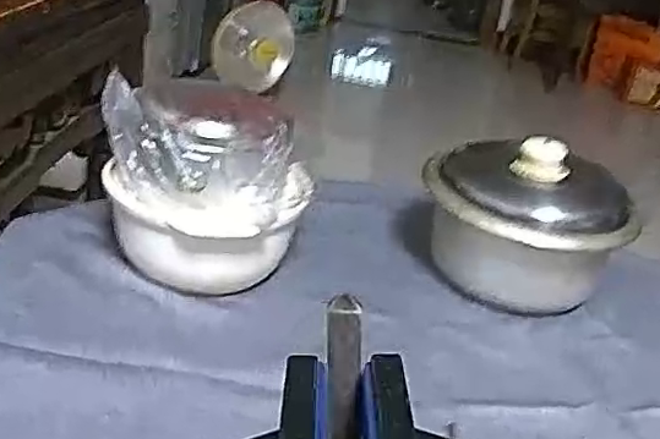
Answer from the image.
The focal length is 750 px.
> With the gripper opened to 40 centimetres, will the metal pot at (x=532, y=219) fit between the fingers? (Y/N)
Y.
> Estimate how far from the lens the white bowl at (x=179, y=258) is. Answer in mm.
600 millimetres.
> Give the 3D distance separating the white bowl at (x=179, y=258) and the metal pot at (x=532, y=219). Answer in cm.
30.2 centimetres.
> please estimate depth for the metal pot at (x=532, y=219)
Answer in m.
0.640 metres.
